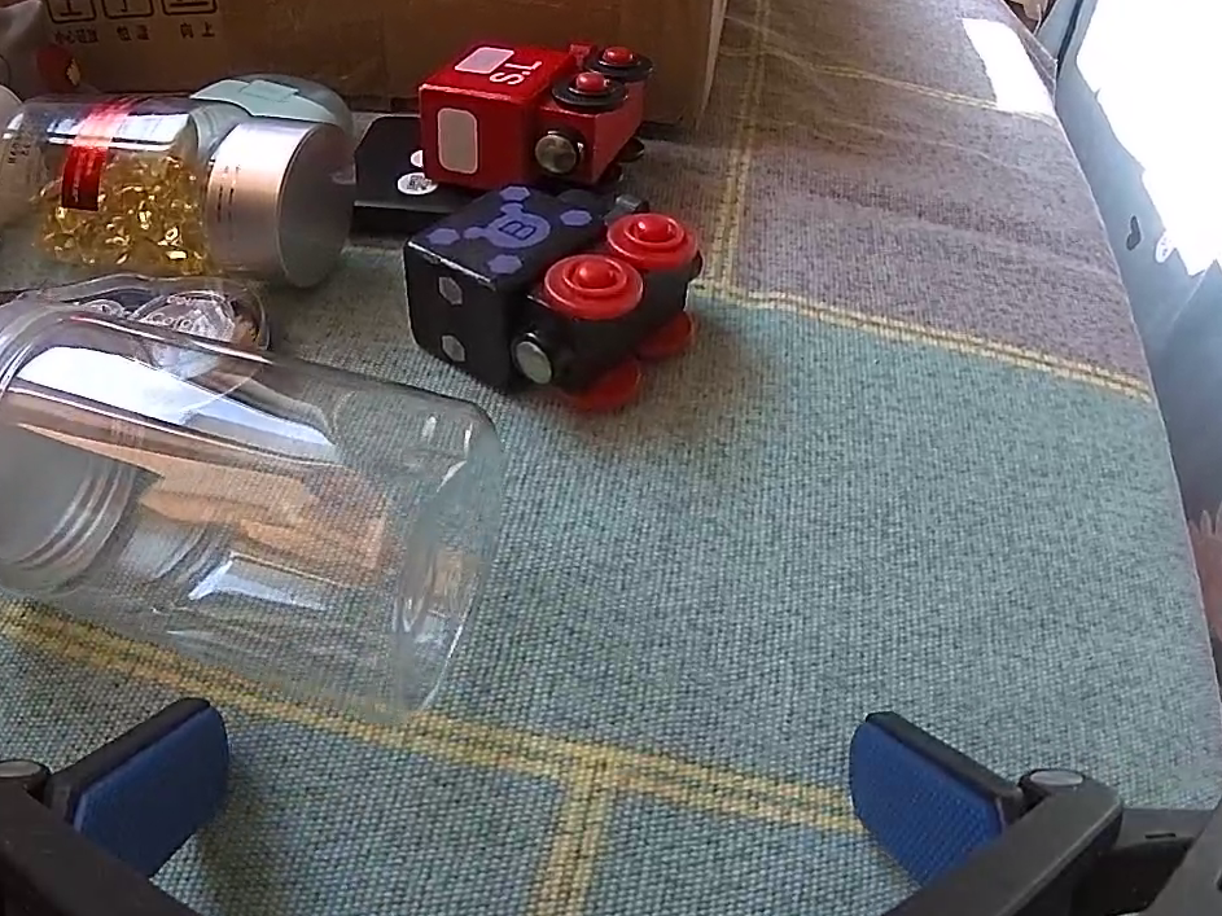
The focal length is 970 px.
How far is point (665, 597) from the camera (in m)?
0.172
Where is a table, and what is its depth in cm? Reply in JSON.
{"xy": [832, 445], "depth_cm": 19.9}
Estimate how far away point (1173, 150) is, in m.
0.771
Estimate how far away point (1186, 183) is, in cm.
74.0
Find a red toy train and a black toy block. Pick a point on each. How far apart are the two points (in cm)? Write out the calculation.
Red toy train: at (528, 114), depth ≈ 22.0 cm
Black toy block: at (555, 292), depth ≈ 18.5 cm
Gap across the image ≈ 5.2 cm
Depth gap = 22.0 − 18.5 = 3.5 cm
Straight-line distance = √(gap across the image² + depth gap²) = √(5.2² + 3.5²) = 6.3 cm
